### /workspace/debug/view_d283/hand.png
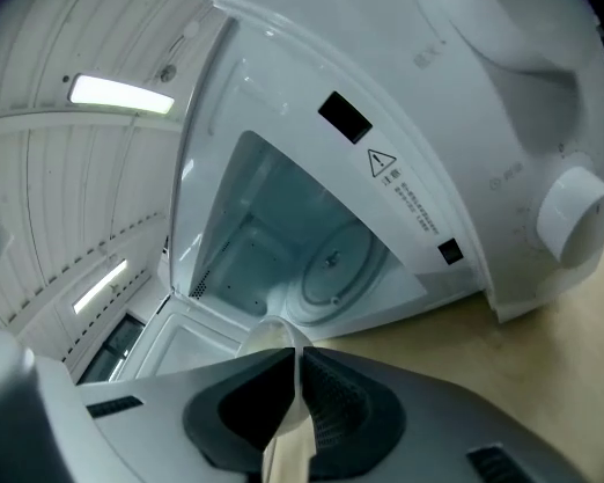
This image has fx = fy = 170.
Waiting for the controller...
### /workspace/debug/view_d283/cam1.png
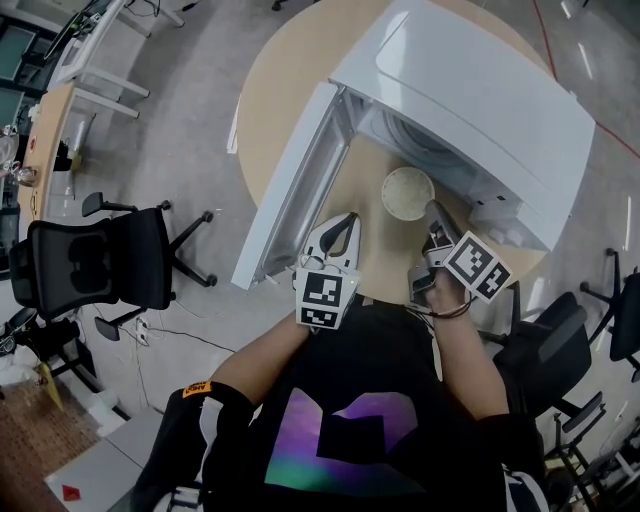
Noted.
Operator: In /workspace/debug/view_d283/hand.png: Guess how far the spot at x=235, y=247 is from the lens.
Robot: 0.380 meters.
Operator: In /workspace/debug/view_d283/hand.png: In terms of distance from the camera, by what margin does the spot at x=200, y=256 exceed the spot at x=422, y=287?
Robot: 0.044 meters.
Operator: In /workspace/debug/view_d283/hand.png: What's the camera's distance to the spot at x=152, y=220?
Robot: 2.928 meters.
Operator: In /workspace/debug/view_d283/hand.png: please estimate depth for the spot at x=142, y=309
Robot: 3.111 meters.
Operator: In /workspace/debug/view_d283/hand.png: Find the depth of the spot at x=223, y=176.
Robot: 0.100 meters.
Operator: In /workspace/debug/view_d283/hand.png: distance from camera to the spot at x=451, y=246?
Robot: 0.093 meters.
